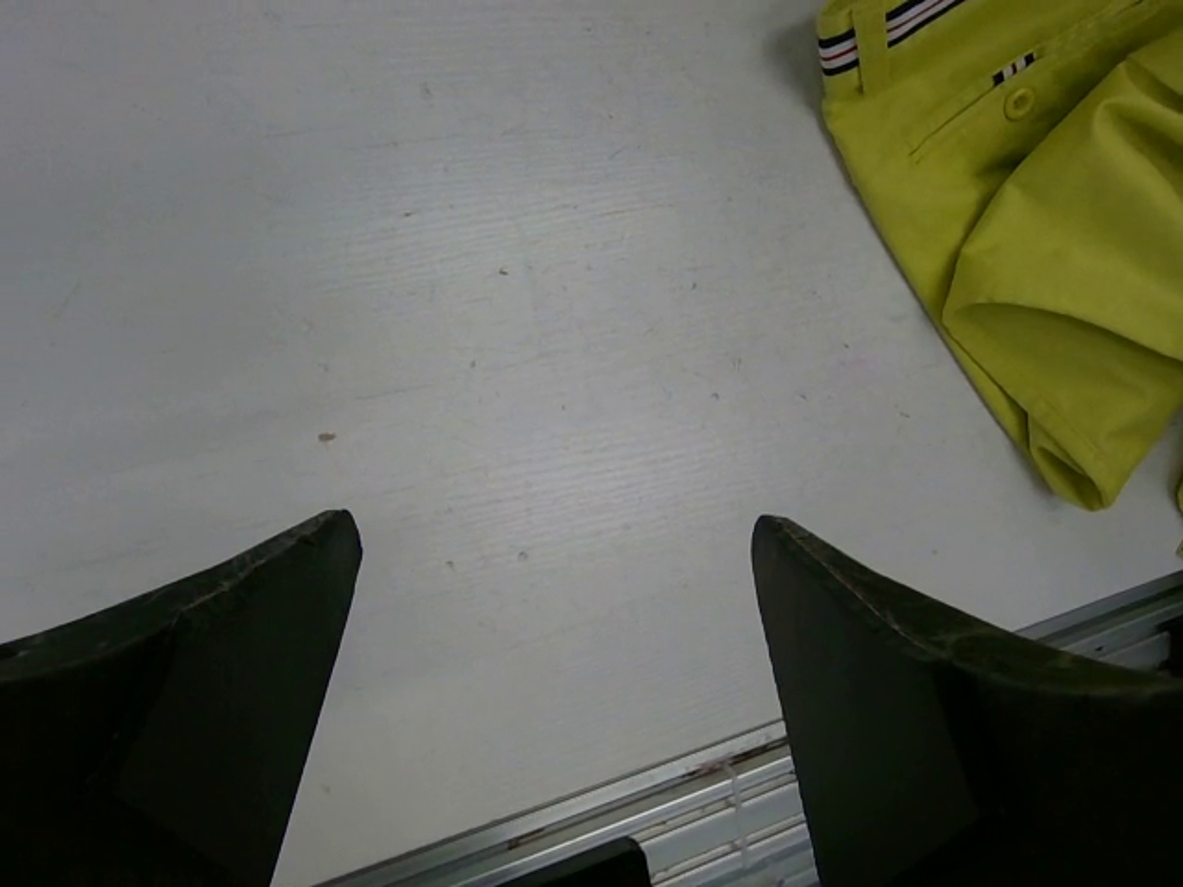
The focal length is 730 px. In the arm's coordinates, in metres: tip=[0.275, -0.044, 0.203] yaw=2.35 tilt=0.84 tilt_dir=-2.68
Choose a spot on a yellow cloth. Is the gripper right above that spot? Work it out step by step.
Yellow cloth: at (1008, 130)
Where the gripper would land: (433, 447)
Error right in the picture ~ 0.294 m
Error up in the picture ~ 0.158 m
Picture right, in the arm's axes = (cos(yaw), sin(yaw)) = (cos(2.35), sin(2.35)) = (-0.703, 0.711)
Picture up, in the arm's axes = (-sin(yaw), cos(yaw)) = (-0.711, -0.703)
Move = error right * picture right + error up * picture up = 0.294 * (-0.703, 0.711) + 0.158 * (-0.711, -0.703) = (-0.319, 0.098) m
New position = tip + move = (0.275, -0.044) + (-0.319, 0.098) = (-0.044, 0.054) m
Distance to move = sqrt((-0.319)**2 + 0.098**2) = 0.334 m
Lined up (within 0.02 m)? 0.334 >= 0.02, so no
